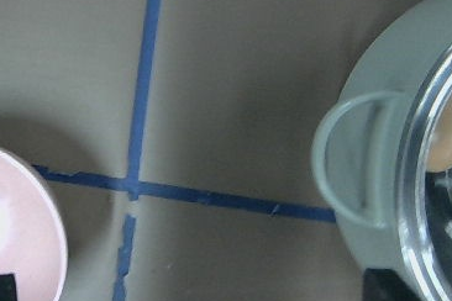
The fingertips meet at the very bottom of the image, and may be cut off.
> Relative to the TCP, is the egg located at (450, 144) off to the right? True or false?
true
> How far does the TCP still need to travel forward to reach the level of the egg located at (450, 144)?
19.0 centimetres
